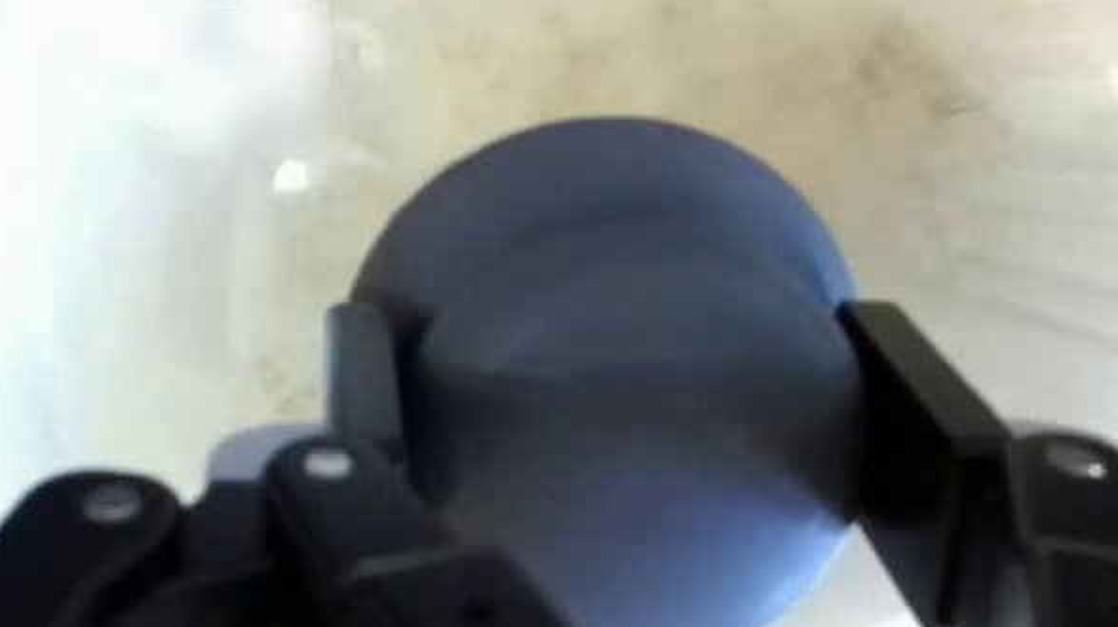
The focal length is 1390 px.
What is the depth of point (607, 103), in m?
0.290
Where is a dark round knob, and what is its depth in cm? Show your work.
Position in the image: (634, 392)
Opposite edges: (425, 190), (838, 546)
Apparent size = √((838 - 425)² + (546 - 190)²) = 545 px
Real size ≈ 6.0 cm
Depth = focal length · real size / apparent size = 1390 · 6.0 / 545 = 15.3 cm
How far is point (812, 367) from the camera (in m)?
0.147
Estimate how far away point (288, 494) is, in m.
0.120
